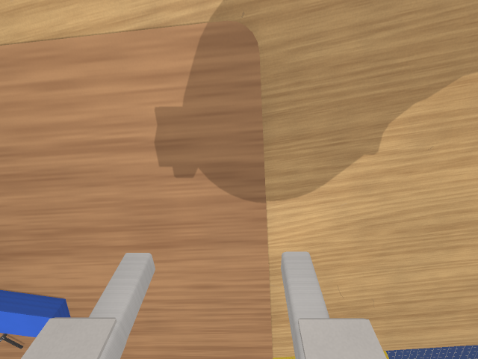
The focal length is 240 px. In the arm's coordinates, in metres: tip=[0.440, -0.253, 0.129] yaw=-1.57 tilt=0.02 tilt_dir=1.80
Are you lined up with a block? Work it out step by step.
Block: pixel (28, 313)
Going straight down, the gripper lands at: (227, 191)
Error right in the image ≈ -0.171 m
Error up in the image ≈ -0.109 m
Image right, in the arm's axes = (cos(yaw), sin(yaw)) = (cos(-1.57), sin(-1.57)) = (0.001, -1.000)
Image up, in the arm's axes = (-sin(yaw), cos(yaw)) = (1.000, 0.001)
Move = error right × image right + error up × image up = -0.171 × (0.001, -1.000) + (-0.109) × (1.000, 0.001) = (-0.109, 0.171) m
New position = tip + move = (0.440, -0.253) + (-0.109, 0.171) = (0.331, -0.082) m
Distance to move = √((-0.109)² + 0.171²) = 0.203 m
Lined up (within 0.02 m)? 0.203 ≥ 0.02, so no
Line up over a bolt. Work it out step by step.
Bolt: pixel (10, 341)
Going straight down, the gripper lands at: (227, 191)
Error right in the image ≈ -0.231 m
Error up in the image ≈ -0.178 m
Image right, in the arm's axes = (cos(yaw), sin(yaw)) = (cos(-1.57), sin(-1.57)) = (0.001, -1.000)
Image up, in the arm's axes = (-sin(yaw), cos(yaw)) = (1.000, 0.001)
Move = error right × image right + error up × image up = -0.231 × (0.001, -1.000) + (-0.178) × (1.000, 0.001) = (-0.178, 0.231) m
New position = tip + move = (0.440, -0.253) + (-0.178, 0.231) = (0.262, -0.022) m
Distance to move = √((-0.178)² + 0.231²) = 0.292 m
Lined up already (within 0.02 m)? 0.292 ≥ 0.02, so no
